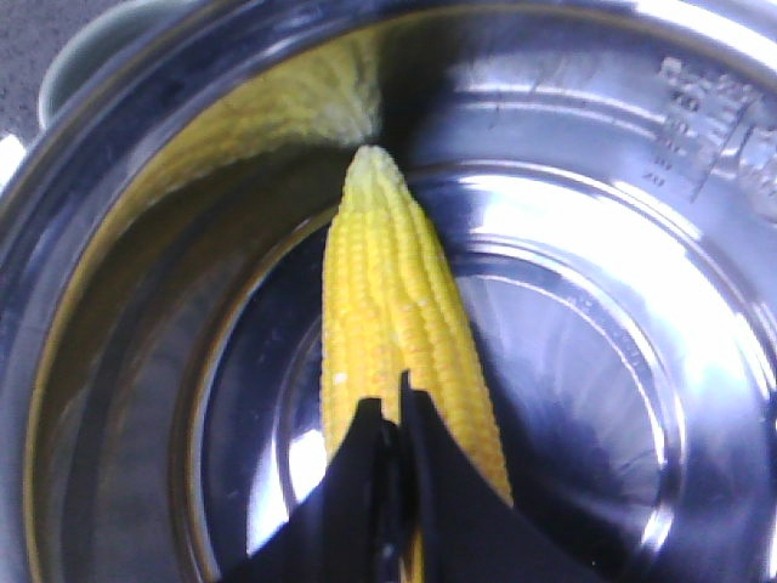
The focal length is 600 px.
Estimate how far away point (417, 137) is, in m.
0.211
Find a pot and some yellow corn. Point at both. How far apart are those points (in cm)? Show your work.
Pot: at (584, 145), depth ≈ 19.6 cm
Yellow corn: at (395, 316), depth ≈ 16.8 cm
Difference in the image plane ≈ 8.2 cm
Depth difference = 19.6 - 16.8 = 2.8 cm
Total distance = √(difference in the image plane² + depth difference²) = √(8.2² + 2.8²) = 8.7 cm
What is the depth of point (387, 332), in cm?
16.6
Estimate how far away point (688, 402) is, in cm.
19.2
